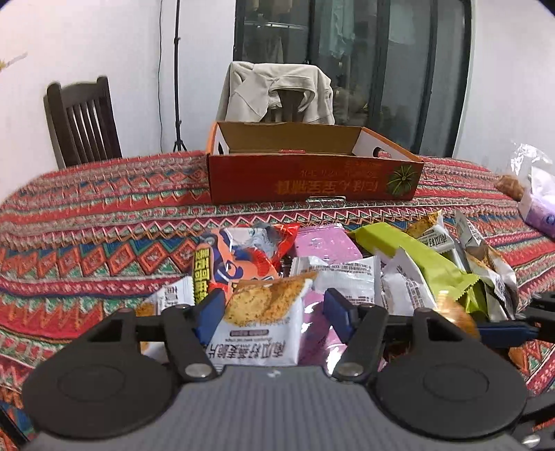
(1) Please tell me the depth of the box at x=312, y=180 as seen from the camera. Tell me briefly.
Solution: The box at x=312, y=180 is at a depth of 33.7 cm.
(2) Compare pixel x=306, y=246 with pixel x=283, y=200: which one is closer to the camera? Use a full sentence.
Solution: Looking at pixel x=306, y=246 and pixel x=283, y=200, the camera sits closer to pixel x=306, y=246.
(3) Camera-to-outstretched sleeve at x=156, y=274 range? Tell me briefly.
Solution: I can't spot any outstretched sleeve.
